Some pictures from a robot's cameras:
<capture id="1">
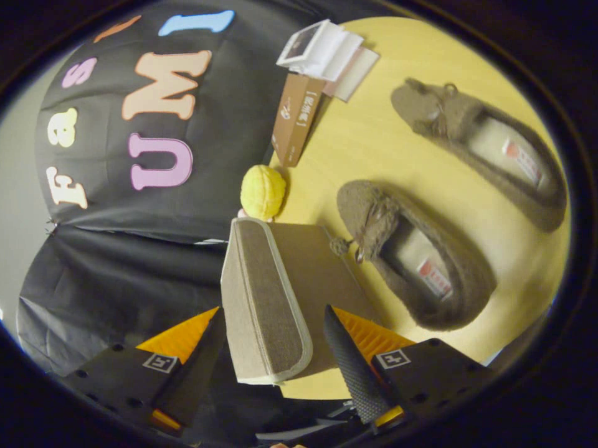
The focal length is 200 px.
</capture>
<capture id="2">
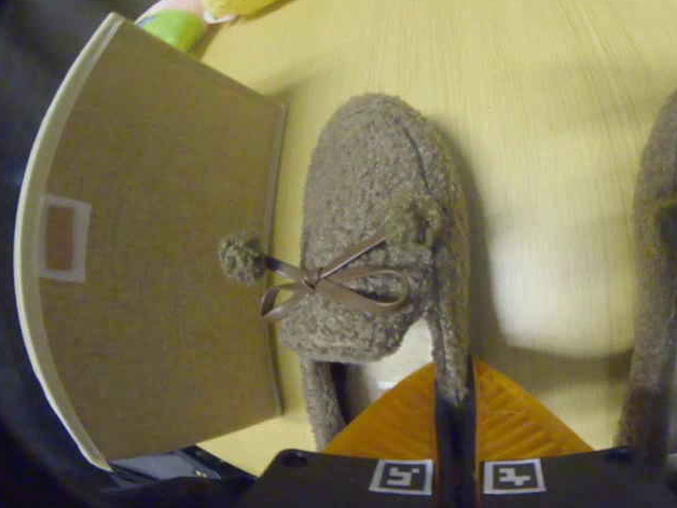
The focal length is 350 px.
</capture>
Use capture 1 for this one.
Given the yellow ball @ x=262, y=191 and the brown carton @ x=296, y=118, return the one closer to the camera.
the brown carton
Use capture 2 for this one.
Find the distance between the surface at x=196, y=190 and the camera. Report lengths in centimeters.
21.7 cm
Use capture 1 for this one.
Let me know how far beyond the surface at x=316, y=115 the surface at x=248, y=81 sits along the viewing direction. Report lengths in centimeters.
14.8 cm
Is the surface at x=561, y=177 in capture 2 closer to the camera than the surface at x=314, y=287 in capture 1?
yes
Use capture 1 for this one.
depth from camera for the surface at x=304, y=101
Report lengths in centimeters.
37.8 cm
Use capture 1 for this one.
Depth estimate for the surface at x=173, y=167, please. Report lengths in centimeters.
81.5 cm
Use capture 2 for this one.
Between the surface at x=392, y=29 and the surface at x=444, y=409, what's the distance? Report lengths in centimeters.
29.7 cm
